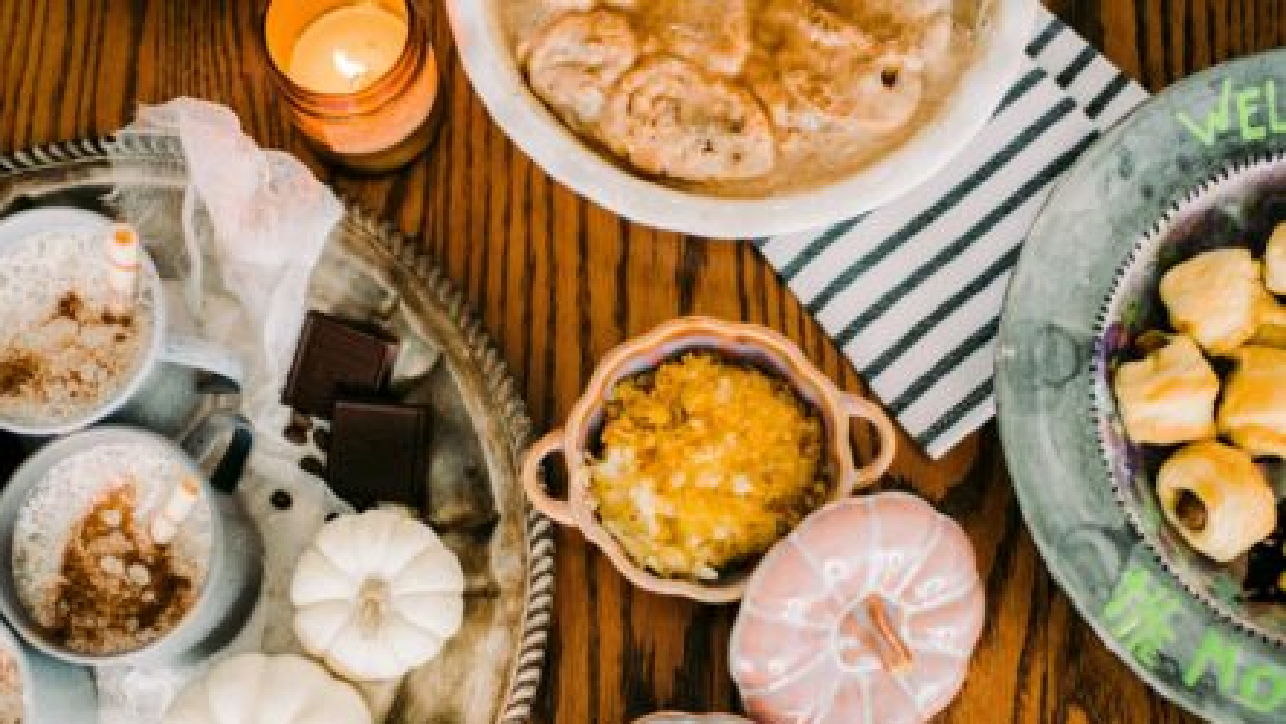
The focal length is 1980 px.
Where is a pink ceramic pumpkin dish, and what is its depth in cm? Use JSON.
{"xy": [702, 453], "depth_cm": 86.0}
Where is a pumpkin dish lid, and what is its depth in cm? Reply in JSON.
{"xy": [858, 626], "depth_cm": 82.4}
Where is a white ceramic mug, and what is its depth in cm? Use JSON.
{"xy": [137, 389], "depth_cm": 81.7}
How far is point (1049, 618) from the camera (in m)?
0.91
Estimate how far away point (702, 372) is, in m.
0.87
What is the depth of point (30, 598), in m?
0.82
